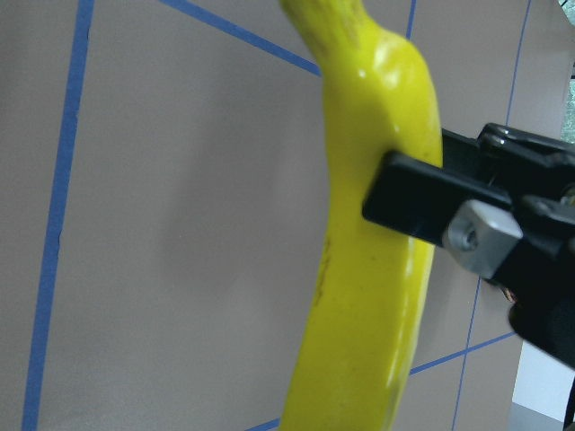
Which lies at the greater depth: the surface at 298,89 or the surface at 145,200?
surface at 298,89
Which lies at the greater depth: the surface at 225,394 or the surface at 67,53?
surface at 225,394
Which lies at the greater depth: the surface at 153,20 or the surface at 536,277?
surface at 153,20
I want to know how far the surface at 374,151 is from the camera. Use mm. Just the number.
124
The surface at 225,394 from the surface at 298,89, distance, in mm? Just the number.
321
